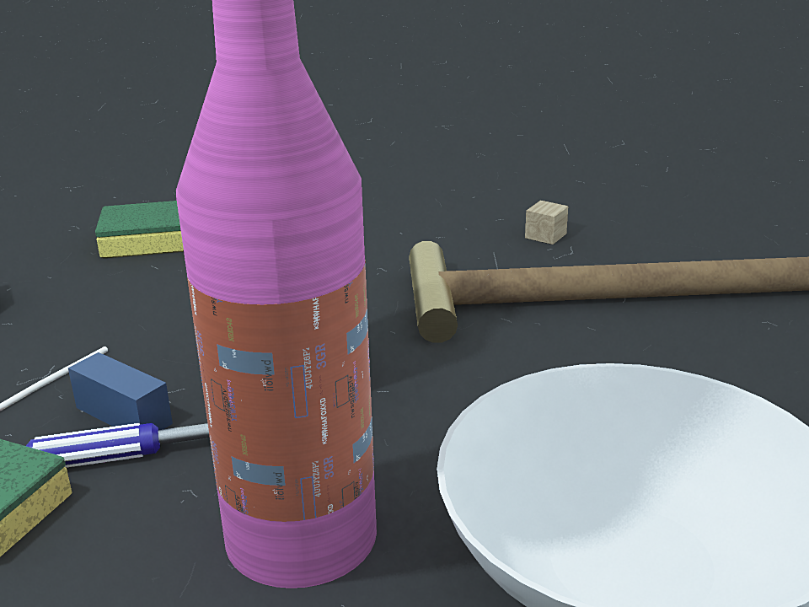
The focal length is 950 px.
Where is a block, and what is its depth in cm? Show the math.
Pixel: (546, 222)
Edges: (526, 221), (566, 223)
Span in the image = √((566 − 526)² + (223 − 221)²) = 40 px
Actual span ≈ 3.4 cm
Distance from the camera = focal length × actual span / span in the image = 950 × 3.4 / 40 = 80.8 cm
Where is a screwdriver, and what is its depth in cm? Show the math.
Pixel: (115, 443)
Edges: (116, 427), (120, 459)
Span in the image = √((120 − 116)² + (459 − 427)²) = 32 px
Actual span ≈ 1.8 cm
Distance from the camera = focal length × actual span / span in the image = 950 × 1.8 / 32 = 53.4 cm
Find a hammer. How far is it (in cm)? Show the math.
Pixel: (584, 283)
Edges: (414, 292), (765, 292)
Span in the image = 765 − 414 = 351 px
Actual span ≈ 25.7 cm
Distance from the camera = focal length × actual span / span in the image = 950 × 25.7 / 351 = 69.6 cm
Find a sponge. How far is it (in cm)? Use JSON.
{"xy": [139, 229], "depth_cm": 76.9}
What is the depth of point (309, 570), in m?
0.443
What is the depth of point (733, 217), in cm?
82.8
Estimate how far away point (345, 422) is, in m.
0.417
